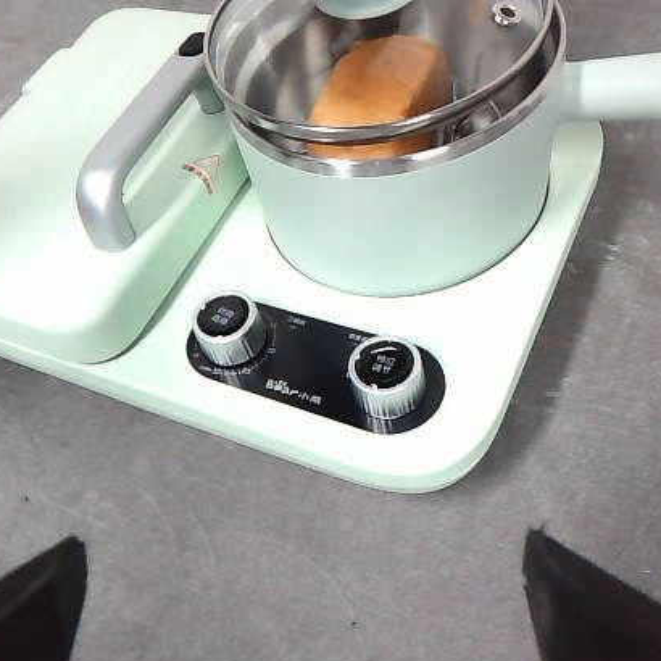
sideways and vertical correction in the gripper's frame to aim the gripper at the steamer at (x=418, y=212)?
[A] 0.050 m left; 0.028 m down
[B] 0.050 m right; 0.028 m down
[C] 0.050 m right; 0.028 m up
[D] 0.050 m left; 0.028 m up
[C] 0.050 m right; 0.028 m up
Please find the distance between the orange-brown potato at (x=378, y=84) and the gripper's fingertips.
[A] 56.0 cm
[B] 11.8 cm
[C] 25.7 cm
[C] 25.7 cm
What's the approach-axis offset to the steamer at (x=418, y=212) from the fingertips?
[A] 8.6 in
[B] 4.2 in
[A] 8.6 in
